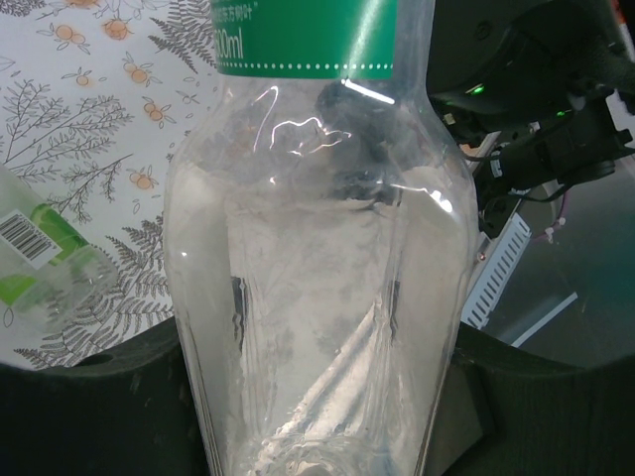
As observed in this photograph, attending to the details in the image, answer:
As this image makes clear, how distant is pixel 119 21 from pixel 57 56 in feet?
0.203

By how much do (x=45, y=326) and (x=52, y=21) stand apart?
238mm

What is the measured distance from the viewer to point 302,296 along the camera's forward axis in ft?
0.228

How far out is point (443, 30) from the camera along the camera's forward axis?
0.157 meters

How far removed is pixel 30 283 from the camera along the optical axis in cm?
21.6

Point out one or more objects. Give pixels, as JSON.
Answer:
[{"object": "green-labelled bottle", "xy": [317, 248]}]

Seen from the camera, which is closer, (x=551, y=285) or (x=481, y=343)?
(x=481, y=343)

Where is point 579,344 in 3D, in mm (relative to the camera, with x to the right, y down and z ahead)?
(346, 138, 499)

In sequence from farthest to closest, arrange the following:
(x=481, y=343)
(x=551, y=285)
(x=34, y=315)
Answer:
(x=551, y=285) > (x=34, y=315) > (x=481, y=343)

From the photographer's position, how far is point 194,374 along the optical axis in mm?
88

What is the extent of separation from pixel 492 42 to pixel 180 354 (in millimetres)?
151

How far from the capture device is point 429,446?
0.088m

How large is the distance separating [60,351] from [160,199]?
12.9 cm

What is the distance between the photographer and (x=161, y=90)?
1.089 feet

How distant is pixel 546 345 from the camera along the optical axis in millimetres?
473

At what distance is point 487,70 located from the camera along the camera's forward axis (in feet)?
0.497

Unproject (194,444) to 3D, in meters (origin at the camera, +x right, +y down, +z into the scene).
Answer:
(-0.028, 0.048, 0.090)

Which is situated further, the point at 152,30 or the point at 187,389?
the point at 152,30
